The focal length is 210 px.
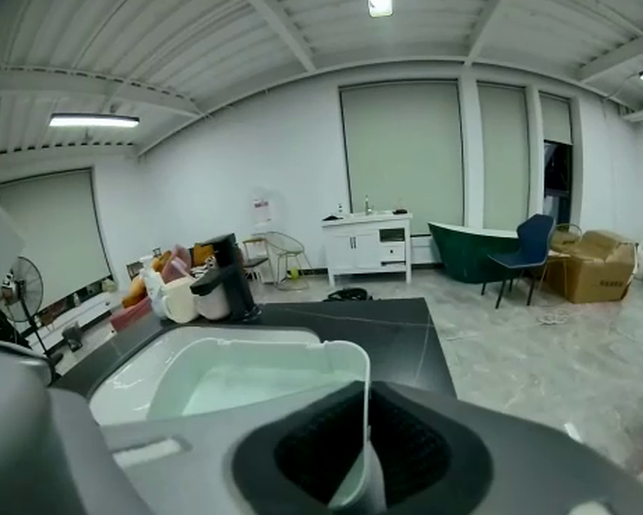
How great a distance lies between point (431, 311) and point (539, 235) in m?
1.192

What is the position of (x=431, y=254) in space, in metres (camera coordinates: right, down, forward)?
(1.438, -0.058, 2.524)

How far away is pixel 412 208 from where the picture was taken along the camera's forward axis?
2655 mm

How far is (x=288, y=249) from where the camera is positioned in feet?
10.288

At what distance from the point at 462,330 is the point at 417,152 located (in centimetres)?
229.6

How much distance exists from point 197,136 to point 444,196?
393.8 centimetres

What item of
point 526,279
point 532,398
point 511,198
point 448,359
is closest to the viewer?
point 532,398

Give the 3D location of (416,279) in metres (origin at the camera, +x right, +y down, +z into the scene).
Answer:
(1.123, 0.257, 2.324)

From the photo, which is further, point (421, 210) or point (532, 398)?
point (421, 210)

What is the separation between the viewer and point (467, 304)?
1568 mm

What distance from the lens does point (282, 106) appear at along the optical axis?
106.65 inches

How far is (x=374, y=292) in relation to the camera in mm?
2208

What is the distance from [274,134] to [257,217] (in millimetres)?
1171

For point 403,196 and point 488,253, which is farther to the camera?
point 403,196

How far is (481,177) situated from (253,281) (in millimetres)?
3511

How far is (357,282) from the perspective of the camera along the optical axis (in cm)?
255.4

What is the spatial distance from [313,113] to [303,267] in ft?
7.012

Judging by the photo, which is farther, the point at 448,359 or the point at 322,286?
the point at 322,286

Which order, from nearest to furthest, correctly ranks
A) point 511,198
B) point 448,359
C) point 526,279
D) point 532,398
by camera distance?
point 532,398, point 448,359, point 526,279, point 511,198

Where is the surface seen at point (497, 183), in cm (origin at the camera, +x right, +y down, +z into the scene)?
(229.7, -108.3, 217.3)

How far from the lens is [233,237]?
1.475ft

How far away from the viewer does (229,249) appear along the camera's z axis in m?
0.432

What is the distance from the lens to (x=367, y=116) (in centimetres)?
254.3
